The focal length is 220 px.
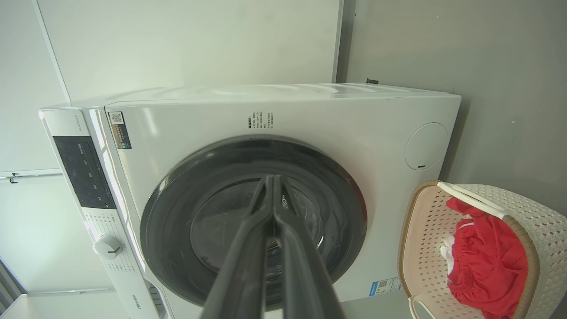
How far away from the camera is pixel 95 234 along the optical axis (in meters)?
0.52

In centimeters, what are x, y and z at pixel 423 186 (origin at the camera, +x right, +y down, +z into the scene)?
(25.8, 1.6, 40.4)

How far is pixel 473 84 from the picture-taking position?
445mm

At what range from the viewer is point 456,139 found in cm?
49.2

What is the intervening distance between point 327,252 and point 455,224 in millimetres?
285

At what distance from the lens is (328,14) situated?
85.4cm

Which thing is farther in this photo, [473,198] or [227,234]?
[227,234]

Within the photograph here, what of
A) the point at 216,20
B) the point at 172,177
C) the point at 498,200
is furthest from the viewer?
the point at 216,20

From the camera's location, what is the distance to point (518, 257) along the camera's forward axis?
0.32 m

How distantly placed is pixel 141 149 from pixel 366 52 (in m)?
0.84

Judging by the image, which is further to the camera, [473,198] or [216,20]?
[216,20]

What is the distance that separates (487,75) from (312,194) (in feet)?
1.39

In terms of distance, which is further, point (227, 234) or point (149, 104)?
point (227, 234)

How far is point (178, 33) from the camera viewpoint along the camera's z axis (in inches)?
32.51

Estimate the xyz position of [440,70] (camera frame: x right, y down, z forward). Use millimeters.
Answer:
(379, -264, 522)

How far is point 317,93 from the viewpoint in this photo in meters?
0.47

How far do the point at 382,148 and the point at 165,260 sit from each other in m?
0.53

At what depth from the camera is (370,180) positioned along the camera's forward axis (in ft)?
1.61

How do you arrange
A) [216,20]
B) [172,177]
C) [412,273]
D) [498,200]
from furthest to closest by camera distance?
[216,20] > [412,273] > [172,177] > [498,200]

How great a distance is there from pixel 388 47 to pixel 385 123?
430mm

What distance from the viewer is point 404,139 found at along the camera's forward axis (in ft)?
1.51

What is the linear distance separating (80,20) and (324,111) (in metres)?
1.02

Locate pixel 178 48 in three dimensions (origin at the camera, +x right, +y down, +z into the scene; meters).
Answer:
(-0.426, -0.513, 0.848)
